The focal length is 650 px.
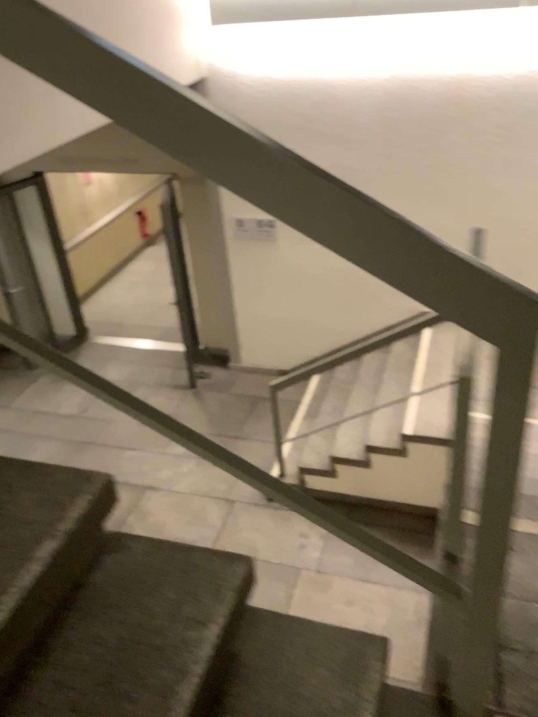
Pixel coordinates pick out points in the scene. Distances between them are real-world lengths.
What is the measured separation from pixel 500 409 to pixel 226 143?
0.53 meters

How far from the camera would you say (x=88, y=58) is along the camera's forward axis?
0.82 metres

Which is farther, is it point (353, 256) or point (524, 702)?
point (524, 702)

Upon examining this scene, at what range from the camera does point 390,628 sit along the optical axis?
4310mm

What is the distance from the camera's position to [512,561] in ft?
6.26

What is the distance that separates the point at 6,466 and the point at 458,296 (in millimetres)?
1030

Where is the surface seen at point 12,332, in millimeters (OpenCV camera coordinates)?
(-466, -47, 1189)

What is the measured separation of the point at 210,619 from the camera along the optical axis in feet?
4.05

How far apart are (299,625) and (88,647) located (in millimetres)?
428

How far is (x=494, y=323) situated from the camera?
0.84 metres

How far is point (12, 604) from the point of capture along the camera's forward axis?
108 centimetres

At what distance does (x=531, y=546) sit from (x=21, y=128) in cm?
317

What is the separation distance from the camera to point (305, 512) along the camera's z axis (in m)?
1.18

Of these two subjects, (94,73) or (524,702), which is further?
(524,702)

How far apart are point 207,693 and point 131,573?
0.88 feet

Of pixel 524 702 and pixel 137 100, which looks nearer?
pixel 137 100

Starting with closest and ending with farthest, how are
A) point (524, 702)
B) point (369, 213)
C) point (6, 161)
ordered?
point (369, 213)
point (524, 702)
point (6, 161)

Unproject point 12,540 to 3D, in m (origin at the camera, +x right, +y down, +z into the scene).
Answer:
(-0.47, 0.33, 1.21)

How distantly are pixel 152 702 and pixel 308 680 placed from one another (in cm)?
33

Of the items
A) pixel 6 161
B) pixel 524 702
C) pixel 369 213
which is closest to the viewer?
pixel 369 213

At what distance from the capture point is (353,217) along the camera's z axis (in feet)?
2.69

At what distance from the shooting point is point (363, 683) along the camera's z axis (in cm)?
126

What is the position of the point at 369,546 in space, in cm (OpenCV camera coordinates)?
(17, 33, 114)
